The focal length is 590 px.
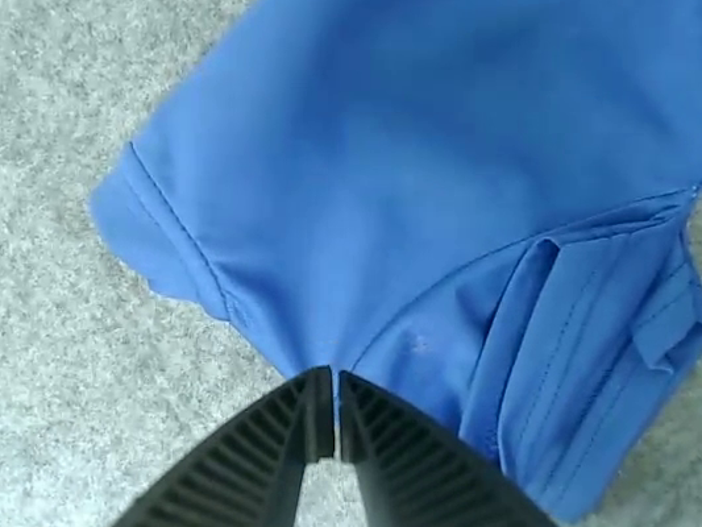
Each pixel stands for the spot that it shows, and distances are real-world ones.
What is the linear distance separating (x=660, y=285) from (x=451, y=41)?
0.341 feet

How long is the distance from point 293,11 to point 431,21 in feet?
0.147

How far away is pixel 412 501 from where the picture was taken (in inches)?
3.57

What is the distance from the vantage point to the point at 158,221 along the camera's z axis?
0.190 metres

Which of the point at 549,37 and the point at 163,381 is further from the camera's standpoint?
the point at 163,381

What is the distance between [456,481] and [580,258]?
11.3 cm

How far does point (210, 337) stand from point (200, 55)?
10.4 cm

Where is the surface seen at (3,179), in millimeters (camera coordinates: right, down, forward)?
(-133, -32, 234)

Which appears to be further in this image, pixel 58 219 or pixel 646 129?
pixel 58 219

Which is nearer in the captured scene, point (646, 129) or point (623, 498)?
point (646, 129)

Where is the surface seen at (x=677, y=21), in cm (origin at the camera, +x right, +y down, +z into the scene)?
(10.2, -7.6, 18.6)

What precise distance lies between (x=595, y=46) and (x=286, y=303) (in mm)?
131

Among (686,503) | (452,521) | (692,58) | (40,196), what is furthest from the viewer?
(40,196)

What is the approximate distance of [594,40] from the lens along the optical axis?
0.191m

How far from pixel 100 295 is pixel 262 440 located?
15.5cm

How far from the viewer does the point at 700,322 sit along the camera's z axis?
0.628 ft

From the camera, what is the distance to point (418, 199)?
0.653 ft

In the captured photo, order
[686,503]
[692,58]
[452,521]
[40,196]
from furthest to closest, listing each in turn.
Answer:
[40,196], [686,503], [692,58], [452,521]

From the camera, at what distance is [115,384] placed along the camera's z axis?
0.790 ft

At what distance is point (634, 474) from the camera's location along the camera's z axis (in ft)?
0.696

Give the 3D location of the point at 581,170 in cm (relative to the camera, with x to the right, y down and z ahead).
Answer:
(7.5, -3.0, 19.4)

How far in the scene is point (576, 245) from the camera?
7.25 inches

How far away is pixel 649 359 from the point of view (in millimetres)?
191
